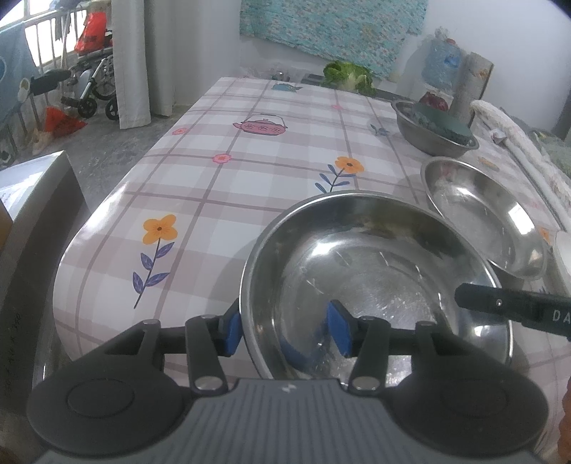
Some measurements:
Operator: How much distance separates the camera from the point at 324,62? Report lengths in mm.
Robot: 1735 millimetres from the camera.
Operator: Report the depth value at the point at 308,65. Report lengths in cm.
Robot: I'd say 178 centimetres.
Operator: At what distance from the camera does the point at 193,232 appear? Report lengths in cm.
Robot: 21 centimetres.
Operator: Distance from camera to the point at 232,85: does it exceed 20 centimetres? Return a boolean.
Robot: True
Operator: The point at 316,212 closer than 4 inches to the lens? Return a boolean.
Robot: False
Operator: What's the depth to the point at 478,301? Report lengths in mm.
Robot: About 148 millimetres from the camera.
